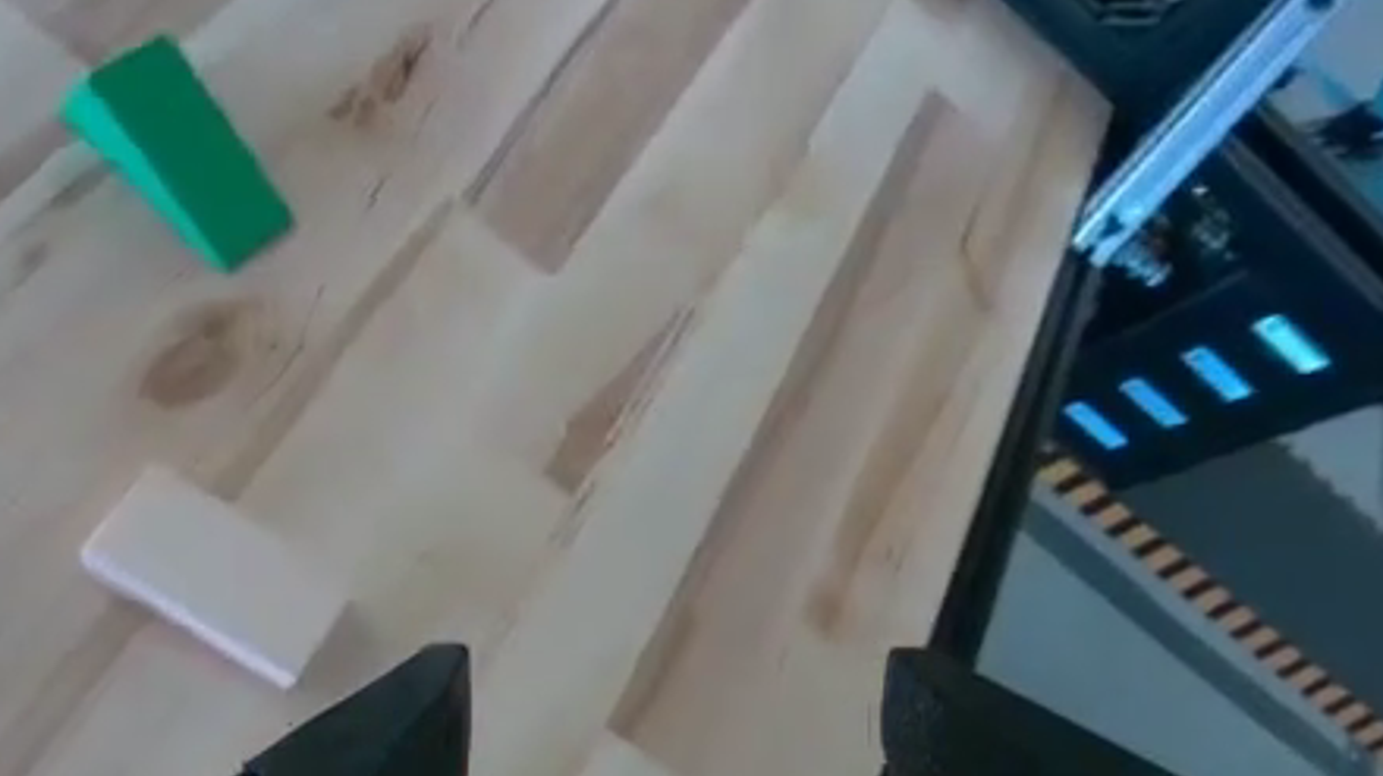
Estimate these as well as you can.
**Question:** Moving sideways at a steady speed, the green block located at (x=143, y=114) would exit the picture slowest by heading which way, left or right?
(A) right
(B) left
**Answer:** A

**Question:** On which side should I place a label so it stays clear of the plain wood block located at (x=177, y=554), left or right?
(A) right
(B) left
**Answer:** A

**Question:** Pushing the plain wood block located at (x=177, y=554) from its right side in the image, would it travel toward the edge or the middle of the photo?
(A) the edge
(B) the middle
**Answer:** A

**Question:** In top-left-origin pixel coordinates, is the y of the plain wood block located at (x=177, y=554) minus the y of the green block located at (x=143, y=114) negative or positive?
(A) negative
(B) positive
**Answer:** B

